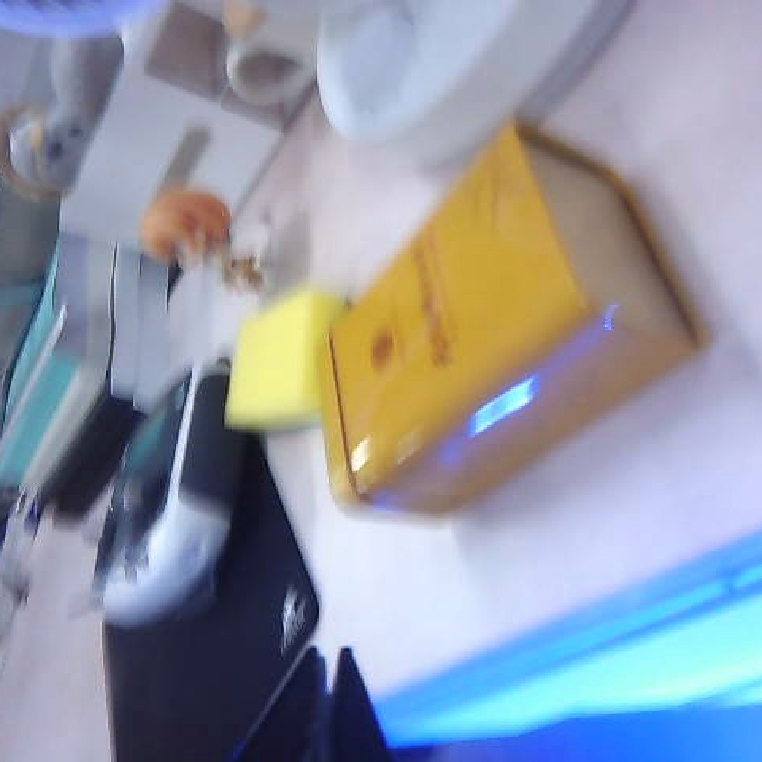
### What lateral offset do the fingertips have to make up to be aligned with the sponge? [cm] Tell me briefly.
From here, 6.1 cm to the left.

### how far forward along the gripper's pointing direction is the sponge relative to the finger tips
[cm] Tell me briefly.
29.5 cm ahead.

